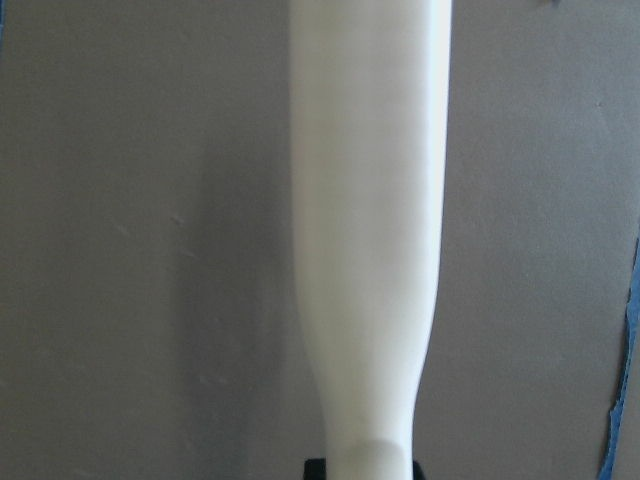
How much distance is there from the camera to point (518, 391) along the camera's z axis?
0.295m

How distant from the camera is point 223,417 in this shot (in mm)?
275

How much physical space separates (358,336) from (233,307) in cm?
16.2

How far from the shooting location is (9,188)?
0.253 m

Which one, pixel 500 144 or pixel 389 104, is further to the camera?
pixel 500 144

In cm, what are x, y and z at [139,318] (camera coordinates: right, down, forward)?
(-10.5, 4.6, 26.6)

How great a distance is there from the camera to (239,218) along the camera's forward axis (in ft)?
0.881

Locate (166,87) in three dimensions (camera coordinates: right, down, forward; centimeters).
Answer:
(-8.7, -8.5, 25.9)

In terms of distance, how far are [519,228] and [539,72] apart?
9.6 centimetres

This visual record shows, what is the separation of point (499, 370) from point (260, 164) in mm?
196

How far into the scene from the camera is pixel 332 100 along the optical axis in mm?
123

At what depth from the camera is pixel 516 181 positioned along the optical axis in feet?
0.934

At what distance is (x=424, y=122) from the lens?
12.3cm

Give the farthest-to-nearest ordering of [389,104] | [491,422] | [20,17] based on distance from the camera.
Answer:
1. [491,422]
2. [20,17]
3. [389,104]

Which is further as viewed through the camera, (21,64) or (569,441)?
(569,441)

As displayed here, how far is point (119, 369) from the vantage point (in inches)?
10.50

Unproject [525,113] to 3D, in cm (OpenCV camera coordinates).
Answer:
(12.5, -7.6, 28.2)

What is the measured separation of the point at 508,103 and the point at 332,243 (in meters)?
0.210

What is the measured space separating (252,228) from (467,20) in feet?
0.582

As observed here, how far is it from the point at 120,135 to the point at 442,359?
23.1cm

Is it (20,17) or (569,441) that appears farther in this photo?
(569,441)

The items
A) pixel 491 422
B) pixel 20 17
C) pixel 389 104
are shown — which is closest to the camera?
pixel 389 104

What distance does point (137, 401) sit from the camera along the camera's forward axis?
0.269 meters
